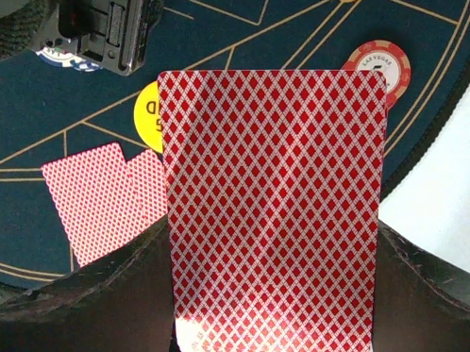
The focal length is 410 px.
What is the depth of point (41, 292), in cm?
8.2
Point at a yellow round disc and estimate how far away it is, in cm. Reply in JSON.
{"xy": [147, 106], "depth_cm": 27.2}
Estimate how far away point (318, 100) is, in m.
0.109
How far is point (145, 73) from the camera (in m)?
0.273
